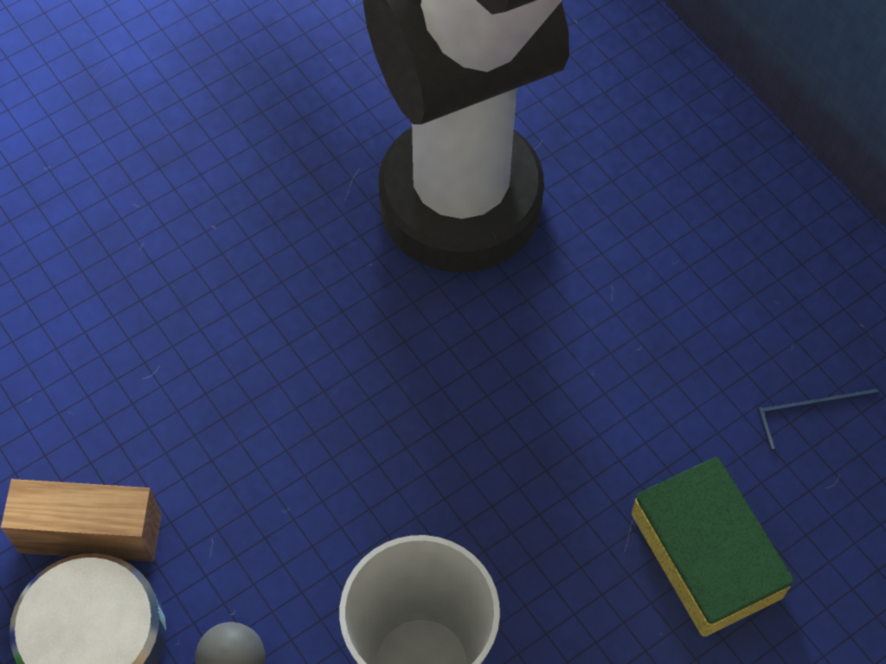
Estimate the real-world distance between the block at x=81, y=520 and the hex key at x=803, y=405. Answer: 45.1 cm
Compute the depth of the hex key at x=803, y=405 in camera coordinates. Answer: 96.6 cm
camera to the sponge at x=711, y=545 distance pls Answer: 89.1 cm
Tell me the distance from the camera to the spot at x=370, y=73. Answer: 109.1 cm
